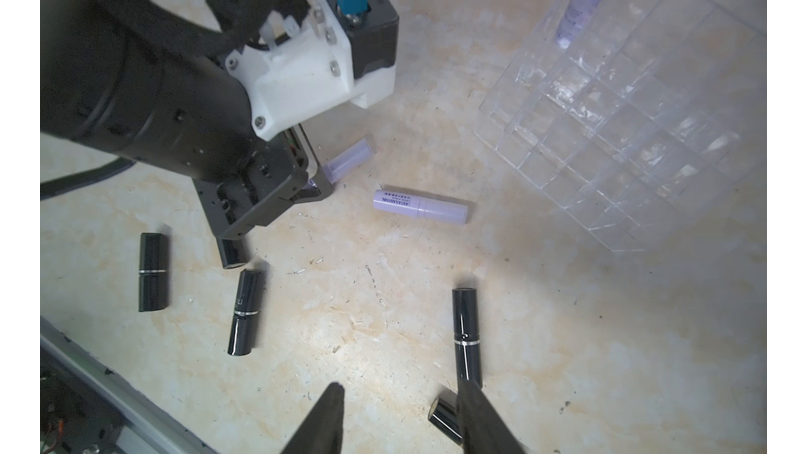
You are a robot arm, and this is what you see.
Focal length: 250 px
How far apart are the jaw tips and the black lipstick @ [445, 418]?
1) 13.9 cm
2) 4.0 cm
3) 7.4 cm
1
